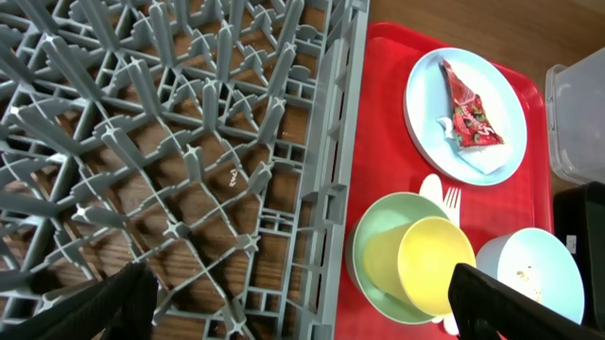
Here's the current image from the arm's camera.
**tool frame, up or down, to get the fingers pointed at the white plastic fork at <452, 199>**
down

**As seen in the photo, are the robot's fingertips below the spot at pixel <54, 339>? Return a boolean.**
false

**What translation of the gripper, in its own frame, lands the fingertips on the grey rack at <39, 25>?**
left by 22.7 centimeters, up by 7.0 centimeters, forward by 21.9 centimeters

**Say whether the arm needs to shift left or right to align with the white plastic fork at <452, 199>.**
right

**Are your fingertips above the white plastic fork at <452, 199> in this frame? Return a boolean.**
false

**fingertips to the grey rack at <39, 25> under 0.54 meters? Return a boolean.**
true

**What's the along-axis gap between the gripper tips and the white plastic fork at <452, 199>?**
24.0 centimeters

